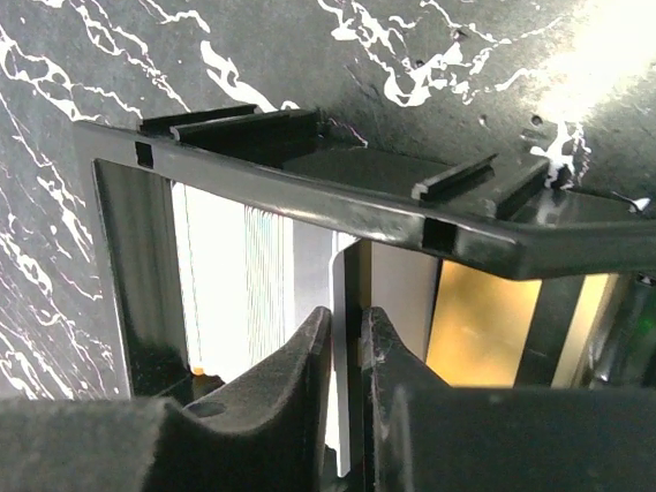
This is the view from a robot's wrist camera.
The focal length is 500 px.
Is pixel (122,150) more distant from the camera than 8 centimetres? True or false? true
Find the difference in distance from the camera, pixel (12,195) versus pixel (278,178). Pixel (12,195) sits 26.6 centimetres further back.
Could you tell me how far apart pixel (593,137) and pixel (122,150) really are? Around 13.8 centimetres, point to point.
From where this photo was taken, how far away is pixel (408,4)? Close to 16.6 centimetres.
